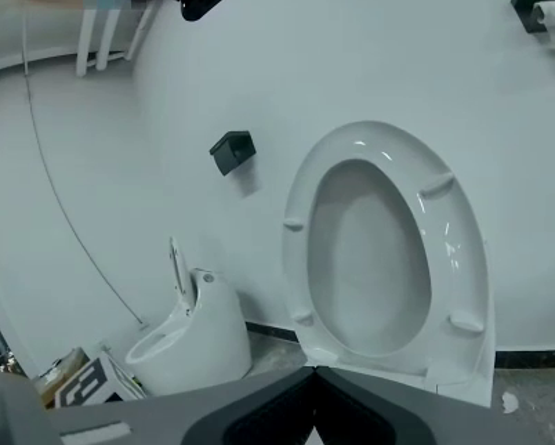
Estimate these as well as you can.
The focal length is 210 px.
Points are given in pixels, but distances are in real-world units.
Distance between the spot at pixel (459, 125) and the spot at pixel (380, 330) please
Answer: 53.9 cm
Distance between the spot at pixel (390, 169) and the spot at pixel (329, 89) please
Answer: 49.5 cm
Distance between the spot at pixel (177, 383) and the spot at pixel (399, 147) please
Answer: 116.2 cm
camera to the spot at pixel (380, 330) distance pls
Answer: 31.4 cm
